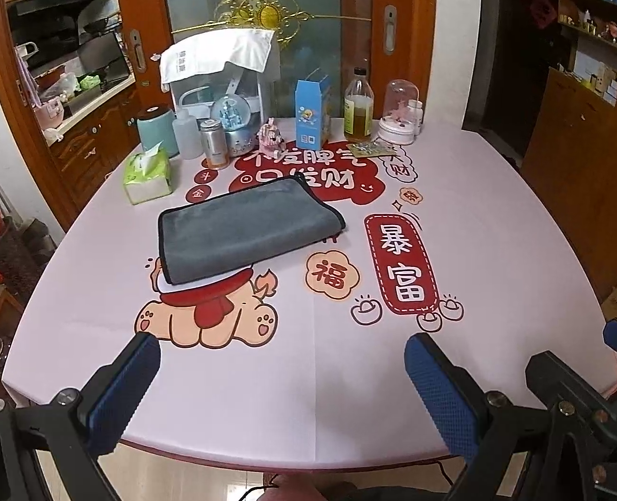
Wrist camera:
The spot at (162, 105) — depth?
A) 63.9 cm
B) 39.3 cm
A
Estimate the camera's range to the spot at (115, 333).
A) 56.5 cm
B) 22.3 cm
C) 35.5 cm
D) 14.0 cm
C
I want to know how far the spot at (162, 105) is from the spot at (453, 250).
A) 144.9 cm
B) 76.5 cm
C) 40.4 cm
B
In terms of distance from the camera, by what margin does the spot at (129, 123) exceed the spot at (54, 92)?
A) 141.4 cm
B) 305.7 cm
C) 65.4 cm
C
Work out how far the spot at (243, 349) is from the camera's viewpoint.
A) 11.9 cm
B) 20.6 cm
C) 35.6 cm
C
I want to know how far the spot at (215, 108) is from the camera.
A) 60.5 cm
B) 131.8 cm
A
